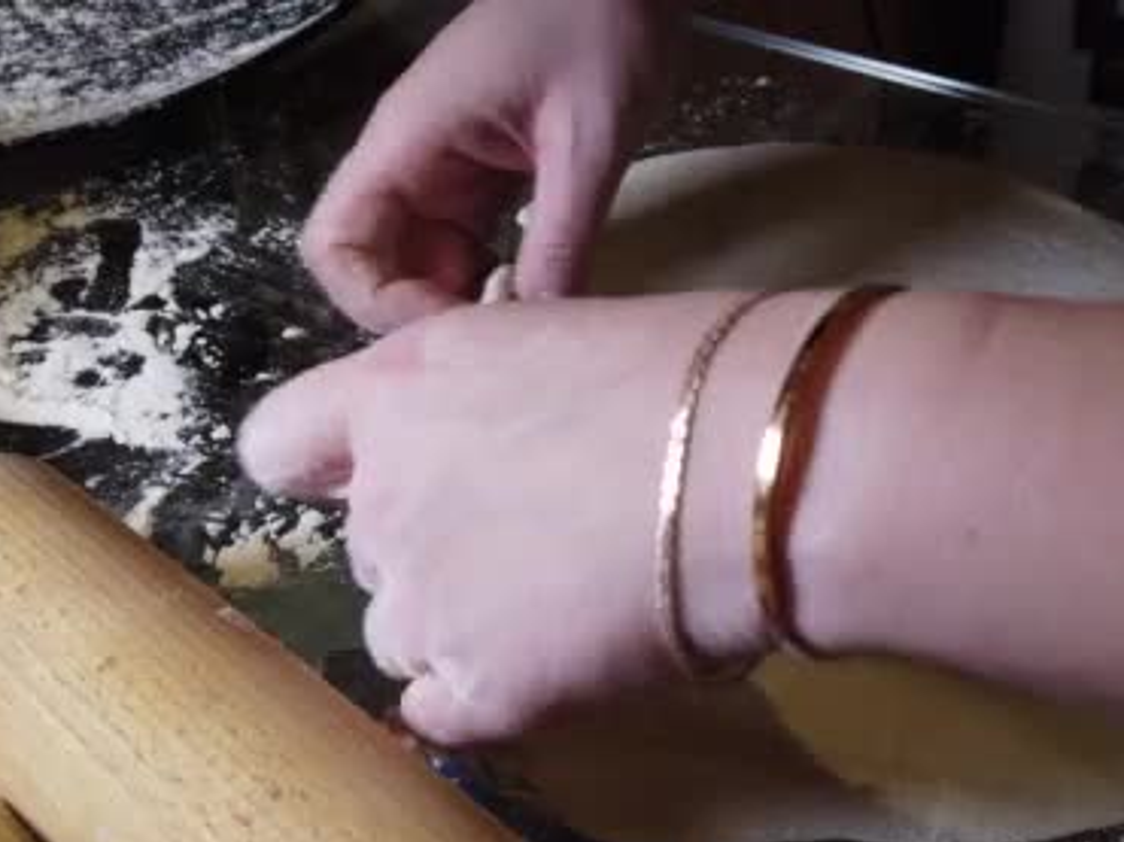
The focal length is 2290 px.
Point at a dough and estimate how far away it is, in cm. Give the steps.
Pixel: (864, 706)
Endpoints: (858, 153), (870, 840)
Span in pixels = √((870 − 858)² + (840 − 153)²) = 687 px
Real span ≈ 15.8 cm
Depth = focal length × real span / span in pixels = 2290 × 15.8 / 687 = 52.7 cm
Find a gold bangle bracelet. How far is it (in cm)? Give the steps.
Pixel: (678, 496)
Endpoints: (675, 664), (727, 308)
Span in pixels = √((727 − 675)² + (664 − 308)²) = 360 px
Real span ≈ 6.6 cm
Depth = focal length × real span / span in pixels = 2290 × 6.6 / 360 = 42.0 cm
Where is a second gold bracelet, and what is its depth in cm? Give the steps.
Pixel: (791, 463)
Endpoints: (767, 627), (843, 293)
Span in pixels = √((843 − 767)² + (627 − 293)²) = 343 px
Real span ≈ 5.9 cm
Depth = focal length × real span / span in pixels = 2290 × 5.9 / 343 = 39.4 cm
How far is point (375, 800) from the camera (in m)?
0.43
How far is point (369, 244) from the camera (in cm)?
59.2
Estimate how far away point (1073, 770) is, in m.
0.52
